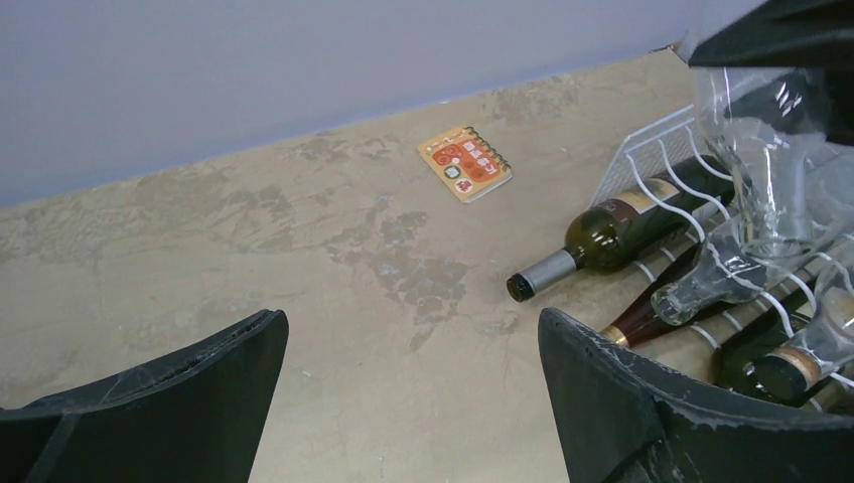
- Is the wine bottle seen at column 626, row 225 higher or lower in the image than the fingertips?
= higher
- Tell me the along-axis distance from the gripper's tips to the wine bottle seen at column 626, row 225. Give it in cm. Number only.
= 22.7
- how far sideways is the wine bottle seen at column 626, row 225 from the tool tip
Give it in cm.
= right by 20.4
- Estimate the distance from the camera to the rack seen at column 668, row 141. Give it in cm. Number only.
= 44.9
